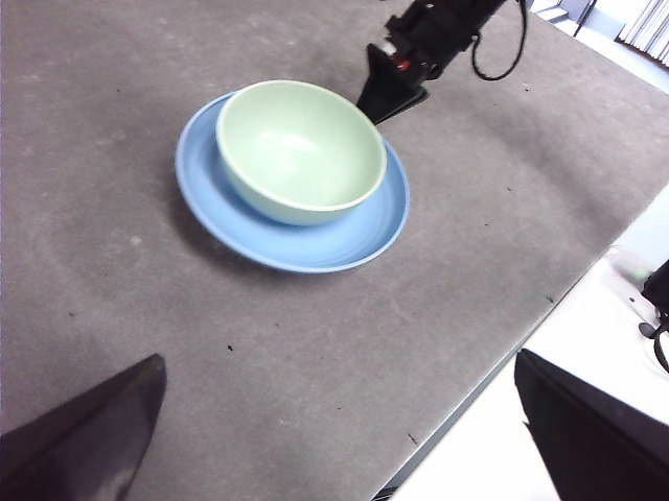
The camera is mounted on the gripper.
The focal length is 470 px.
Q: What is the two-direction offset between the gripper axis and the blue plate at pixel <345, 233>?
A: 0.2 cm to the right, then 7.1 cm down.
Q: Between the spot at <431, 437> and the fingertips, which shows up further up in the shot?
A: The fingertips.
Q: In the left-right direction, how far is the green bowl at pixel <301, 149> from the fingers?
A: 4.2 cm to the left.
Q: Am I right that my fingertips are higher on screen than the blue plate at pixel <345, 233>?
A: No.
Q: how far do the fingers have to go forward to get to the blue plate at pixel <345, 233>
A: 32.4 cm.
